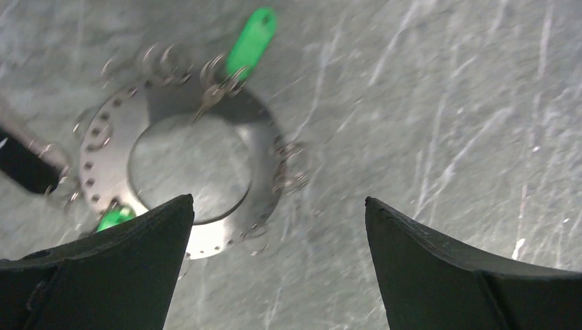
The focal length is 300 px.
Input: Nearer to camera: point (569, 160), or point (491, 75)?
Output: point (491, 75)
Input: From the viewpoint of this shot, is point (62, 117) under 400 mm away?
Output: yep
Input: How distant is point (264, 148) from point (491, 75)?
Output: around 224 mm
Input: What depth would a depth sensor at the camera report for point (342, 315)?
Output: around 310 mm
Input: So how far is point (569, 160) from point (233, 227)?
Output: around 398 mm
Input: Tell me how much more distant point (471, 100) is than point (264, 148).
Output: around 49 mm
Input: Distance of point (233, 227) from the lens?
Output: around 239 mm
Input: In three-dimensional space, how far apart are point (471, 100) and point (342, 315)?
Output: around 249 mm
